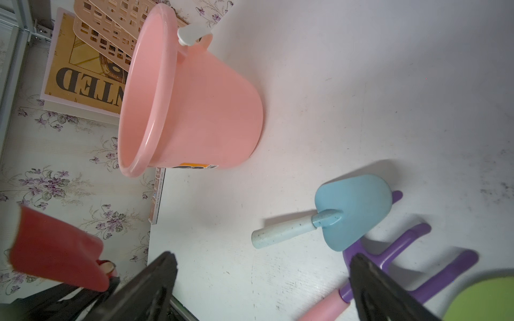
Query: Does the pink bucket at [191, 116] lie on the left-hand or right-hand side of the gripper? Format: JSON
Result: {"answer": "left"}
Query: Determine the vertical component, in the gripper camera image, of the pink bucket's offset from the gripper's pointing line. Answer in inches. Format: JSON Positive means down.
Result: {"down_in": -1.3}
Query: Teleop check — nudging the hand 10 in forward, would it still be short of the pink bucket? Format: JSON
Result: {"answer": false}
